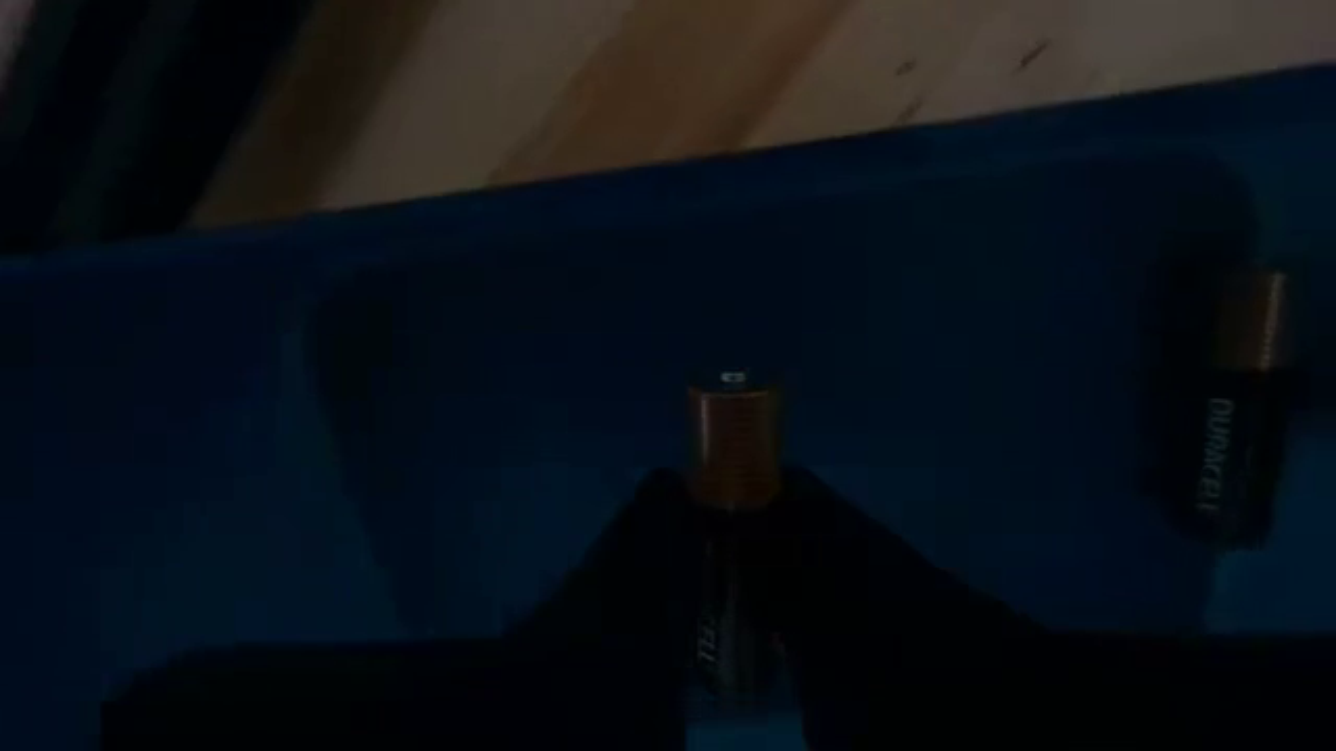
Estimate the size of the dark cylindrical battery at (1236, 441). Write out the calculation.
Physical size ≈ 4.9 cm
Edges: (1219, 542), (1267, 273)
Size in pixels = √((1267 - 1219)² + (542 - 273)²) = 273 px
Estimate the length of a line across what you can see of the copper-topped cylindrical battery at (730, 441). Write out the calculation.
Physical size ≈ 1.2 cm
Edges: (694, 441), (779, 441)
Size in pixels = 779 - 694 = 85 px
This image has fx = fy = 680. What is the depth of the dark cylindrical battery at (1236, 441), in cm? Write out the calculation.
Distance from the camera = focal length × physical size / size in pixels = 680 × 4.9 / 273 = 12.2 cm
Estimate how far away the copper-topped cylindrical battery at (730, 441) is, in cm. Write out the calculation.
Distance from the camera = focal length × physical size / size in pixels = 680 × 1.2 / 85 = 9.6 cm
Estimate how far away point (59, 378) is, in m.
0.124
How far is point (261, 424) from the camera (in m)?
0.126
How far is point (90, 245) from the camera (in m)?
0.112
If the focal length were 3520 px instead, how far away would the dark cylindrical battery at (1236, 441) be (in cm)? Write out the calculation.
Distance from the camera = focal length × physical size / size in pixels = 3520 × 4.9 / 273 = 63.2 cm
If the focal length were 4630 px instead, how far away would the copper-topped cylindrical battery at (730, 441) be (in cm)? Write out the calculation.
Distance from the camera = focal length × physical size / size in pixels = 4630 × 1.2 / 85 = 65.4 cm
